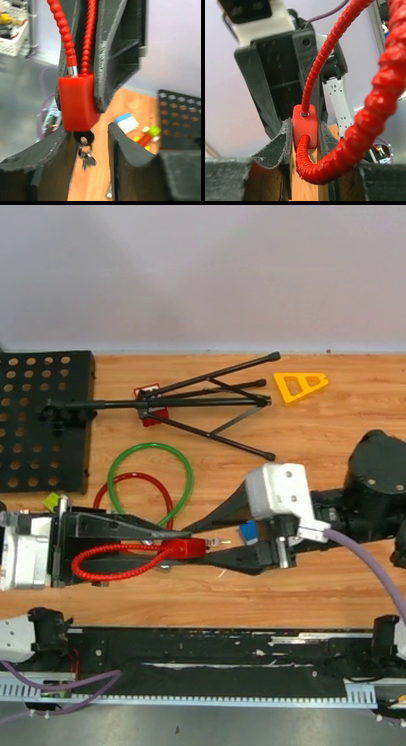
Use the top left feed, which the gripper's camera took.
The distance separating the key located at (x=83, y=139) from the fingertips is 1.2 inches.
